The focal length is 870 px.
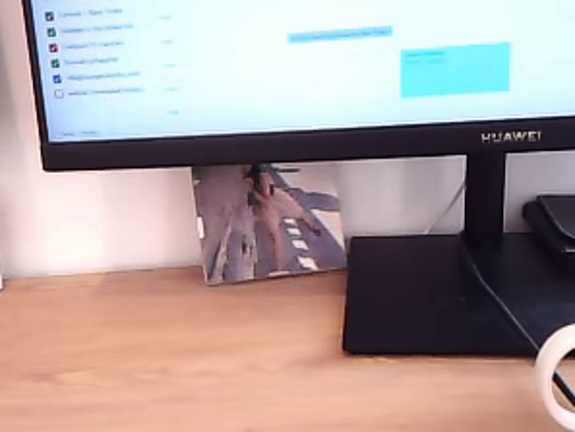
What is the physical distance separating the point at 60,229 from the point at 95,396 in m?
0.212

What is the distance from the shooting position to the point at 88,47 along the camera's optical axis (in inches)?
19.53

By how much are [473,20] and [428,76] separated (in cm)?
3.5

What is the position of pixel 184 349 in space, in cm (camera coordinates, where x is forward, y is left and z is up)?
(53.7, 6.3, -8.3)

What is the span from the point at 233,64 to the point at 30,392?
0.731 ft

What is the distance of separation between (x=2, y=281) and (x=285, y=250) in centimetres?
23.0

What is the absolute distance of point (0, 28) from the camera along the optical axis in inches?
24.36

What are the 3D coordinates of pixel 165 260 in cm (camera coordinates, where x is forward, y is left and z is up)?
(67.3, 9.4, -3.4)

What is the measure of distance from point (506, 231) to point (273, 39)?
10.57 inches

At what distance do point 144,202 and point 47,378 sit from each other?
18.5cm

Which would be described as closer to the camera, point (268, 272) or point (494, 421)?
point (494, 421)

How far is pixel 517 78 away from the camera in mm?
477

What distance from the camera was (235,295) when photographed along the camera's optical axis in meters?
0.612

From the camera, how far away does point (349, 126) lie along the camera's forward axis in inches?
19.45

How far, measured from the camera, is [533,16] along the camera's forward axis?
46.8cm

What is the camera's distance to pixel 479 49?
0.475 m

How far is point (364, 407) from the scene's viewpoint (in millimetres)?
457

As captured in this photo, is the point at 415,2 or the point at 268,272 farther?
the point at 268,272

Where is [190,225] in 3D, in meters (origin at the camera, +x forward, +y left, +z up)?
(0.663, 0.073, -0.007)

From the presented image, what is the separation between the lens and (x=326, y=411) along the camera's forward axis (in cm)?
45.6
